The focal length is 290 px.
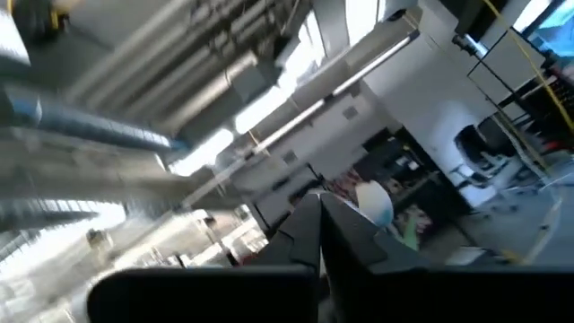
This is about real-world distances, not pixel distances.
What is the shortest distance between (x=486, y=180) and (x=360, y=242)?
14.767ft

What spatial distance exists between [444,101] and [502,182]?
4.381ft

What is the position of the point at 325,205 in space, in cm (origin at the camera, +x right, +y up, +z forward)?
(1.3, -1.5, 9.2)

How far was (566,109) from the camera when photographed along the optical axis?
4.627 ft

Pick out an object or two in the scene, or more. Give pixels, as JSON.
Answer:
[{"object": "white bud", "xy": [372, 199]}]

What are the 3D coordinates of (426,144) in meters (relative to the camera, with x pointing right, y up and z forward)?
(2.056, 0.234, 4.205)

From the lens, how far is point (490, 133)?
3.72m

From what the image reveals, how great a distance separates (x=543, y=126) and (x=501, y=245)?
1.62 m

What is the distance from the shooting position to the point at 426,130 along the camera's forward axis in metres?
4.23

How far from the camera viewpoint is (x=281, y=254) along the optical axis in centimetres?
6.3

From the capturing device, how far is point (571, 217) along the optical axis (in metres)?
2.33

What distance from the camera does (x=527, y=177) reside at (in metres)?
3.50

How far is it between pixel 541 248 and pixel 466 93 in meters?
2.56

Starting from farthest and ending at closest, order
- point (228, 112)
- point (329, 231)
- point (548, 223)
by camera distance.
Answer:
point (228, 112) > point (548, 223) > point (329, 231)

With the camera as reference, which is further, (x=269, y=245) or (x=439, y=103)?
(x=439, y=103)

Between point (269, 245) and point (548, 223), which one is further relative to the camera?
point (548, 223)

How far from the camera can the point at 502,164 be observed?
3627 millimetres

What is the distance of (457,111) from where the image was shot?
4119 mm
